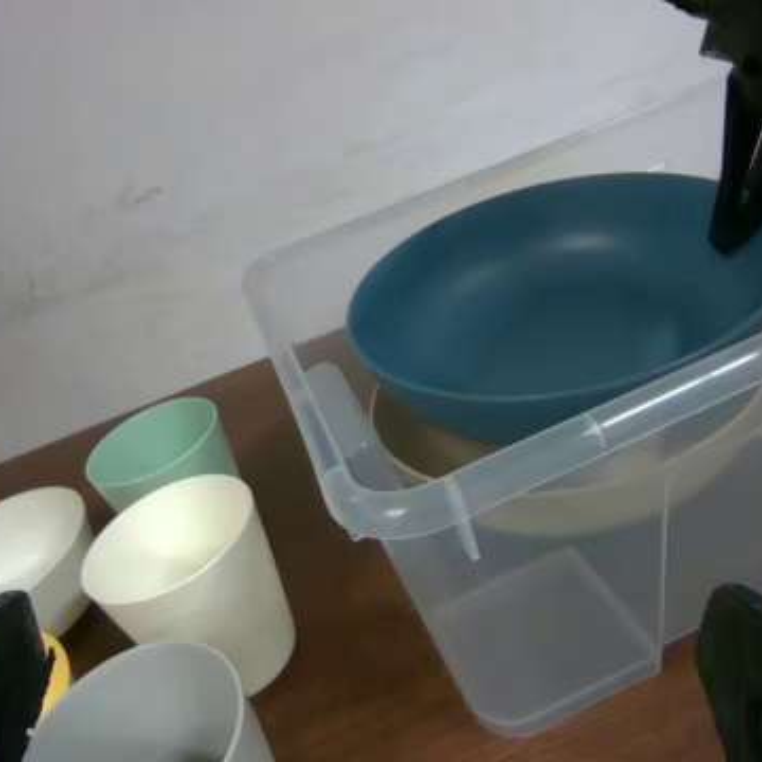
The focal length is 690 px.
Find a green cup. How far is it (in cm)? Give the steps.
Pixel: (168, 441)
Opposite edges: (85, 473), (223, 431)
Span in pixels = sqrt((223 - 85)**2 + (473 - 431)**2) = 144 px
Actual span ~ 8.1 cm
Distance = focal length * actual span / span in pixels = 690 * 8.1 / 144 = 38.8 cm
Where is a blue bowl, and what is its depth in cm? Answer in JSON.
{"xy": [561, 293], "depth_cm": 36.2}
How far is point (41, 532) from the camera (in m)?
0.440
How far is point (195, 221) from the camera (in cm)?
57.1
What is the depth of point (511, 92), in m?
0.590
